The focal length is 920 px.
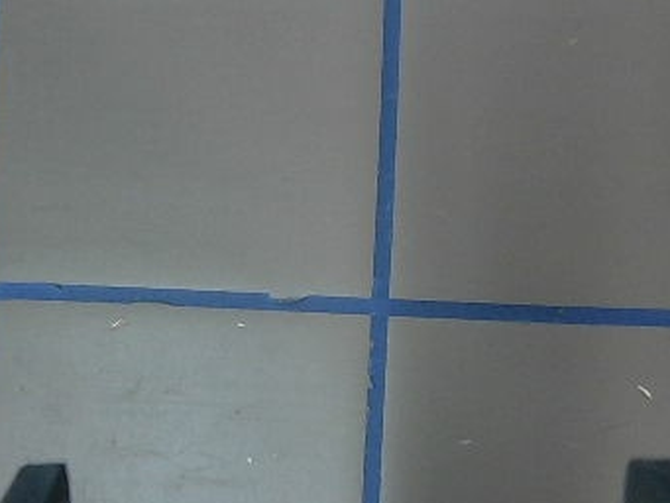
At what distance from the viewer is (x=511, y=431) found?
0.522 meters

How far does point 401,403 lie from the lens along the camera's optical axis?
52.5 cm

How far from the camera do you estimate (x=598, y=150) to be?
527mm

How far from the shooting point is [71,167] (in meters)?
0.538

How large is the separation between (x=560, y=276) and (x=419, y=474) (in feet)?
0.451

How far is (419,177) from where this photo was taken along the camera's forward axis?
0.530 metres

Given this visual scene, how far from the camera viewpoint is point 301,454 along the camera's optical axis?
20.71 inches

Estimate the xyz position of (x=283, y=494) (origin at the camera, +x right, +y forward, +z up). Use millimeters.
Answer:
(-29, 526, -139)

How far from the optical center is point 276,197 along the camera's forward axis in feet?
1.748

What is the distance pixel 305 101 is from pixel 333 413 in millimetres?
181

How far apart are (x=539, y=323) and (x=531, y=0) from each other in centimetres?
18.3

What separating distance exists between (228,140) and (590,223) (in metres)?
0.211

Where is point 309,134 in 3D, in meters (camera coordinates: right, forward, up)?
(-0.015, 0.534, 0.068)

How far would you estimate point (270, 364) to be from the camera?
1.735 feet

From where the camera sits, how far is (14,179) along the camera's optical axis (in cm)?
53.9

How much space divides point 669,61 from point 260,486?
0.333 metres

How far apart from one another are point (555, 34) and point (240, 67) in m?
0.180

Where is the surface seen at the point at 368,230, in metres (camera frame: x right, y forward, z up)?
(0.019, 0.530, 0.012)
